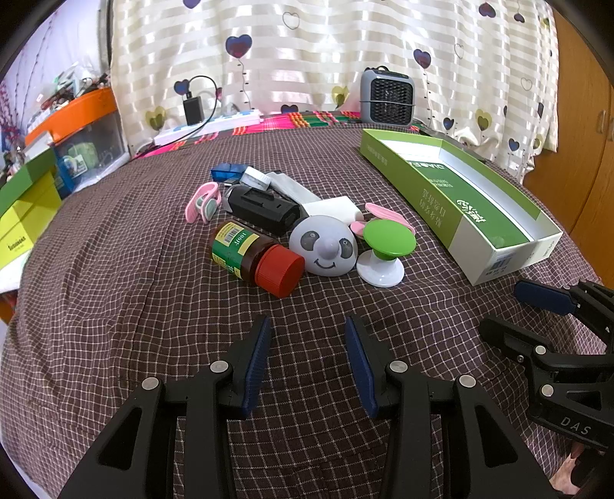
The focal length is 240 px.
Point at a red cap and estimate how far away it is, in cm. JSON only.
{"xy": [280, 267], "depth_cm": 12.4}
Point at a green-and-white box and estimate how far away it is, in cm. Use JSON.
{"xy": [495, 233], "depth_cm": 17.6}
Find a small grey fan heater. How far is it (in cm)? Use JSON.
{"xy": [387, 92], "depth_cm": 36.0}
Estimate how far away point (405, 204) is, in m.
0.207
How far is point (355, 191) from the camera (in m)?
0.224
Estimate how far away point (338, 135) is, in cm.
36.8
